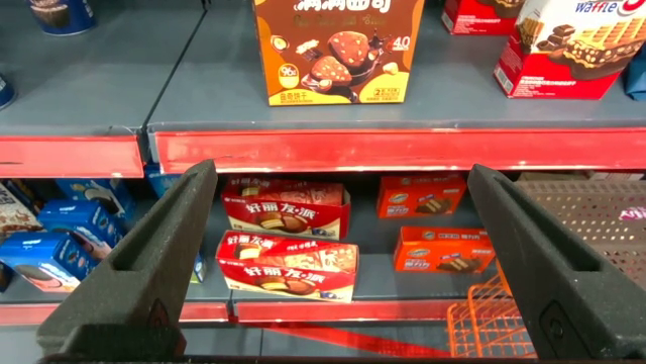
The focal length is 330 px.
### Please report the distance between the lens and the surface at (398, 270). Give it in millimeters.
approximately 619mm

### The surface at (170, 108) or the surface at (181, 192): which one is farther away from the camera?
the surface at (170, 108)

### From this vantage point, how far off is the surface at (579, 133) in millimeters?
approximately 299mm

### is the surface at (159, 278) more distant from the lens than the surface at (306, 254)
Answer yes or no.
no

### Tell me how far into the scene the surface at (317, 264) sits, measured from the camera. Give it in millimeters.
approximately 508mm

